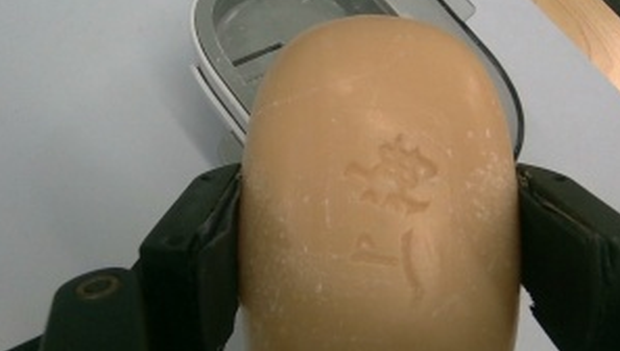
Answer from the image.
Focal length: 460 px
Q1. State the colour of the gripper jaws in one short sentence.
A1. The gripper jaws are black.

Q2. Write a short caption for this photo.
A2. Gripper holding a tan bar of soap

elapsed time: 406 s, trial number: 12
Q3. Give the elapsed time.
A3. 406 s

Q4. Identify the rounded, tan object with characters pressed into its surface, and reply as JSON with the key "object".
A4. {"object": "bar of soap"}

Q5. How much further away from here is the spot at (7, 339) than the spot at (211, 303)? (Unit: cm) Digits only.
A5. 9.9

